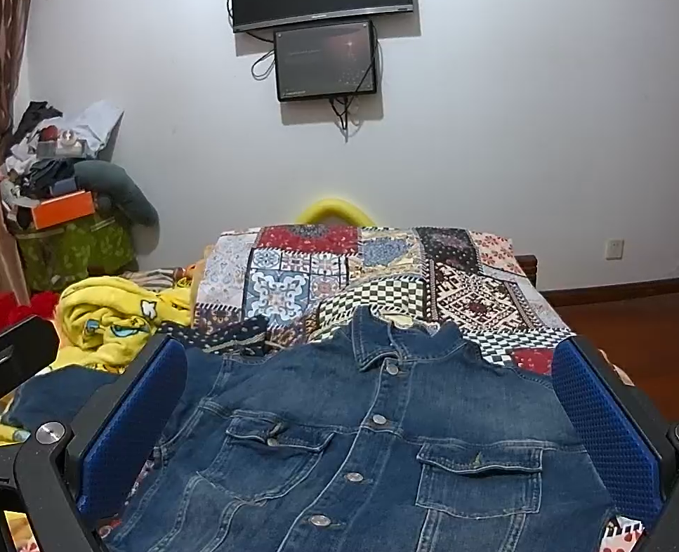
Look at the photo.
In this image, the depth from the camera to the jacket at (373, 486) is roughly 0.4 m.
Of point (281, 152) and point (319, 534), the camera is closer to point (319, 534).
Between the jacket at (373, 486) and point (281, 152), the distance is 1.5 m.
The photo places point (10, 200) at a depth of 1.6 m.
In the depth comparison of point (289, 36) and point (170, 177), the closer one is point (289, 36).
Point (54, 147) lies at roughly 1.6 m from the camera.
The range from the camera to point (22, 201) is 1.5 m.
